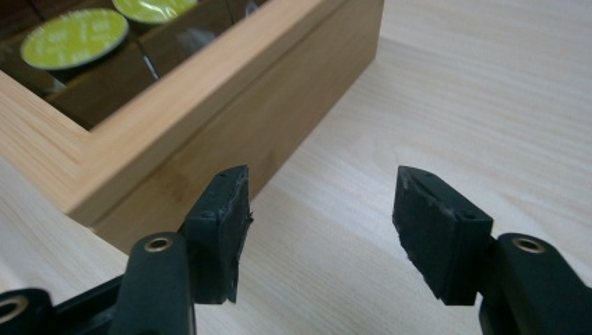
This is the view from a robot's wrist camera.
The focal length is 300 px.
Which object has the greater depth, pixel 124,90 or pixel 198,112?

Pixel 124,90

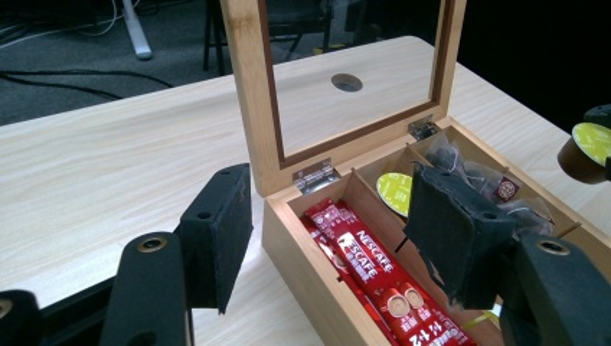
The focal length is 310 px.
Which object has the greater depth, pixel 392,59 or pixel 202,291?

Pixel 392,59

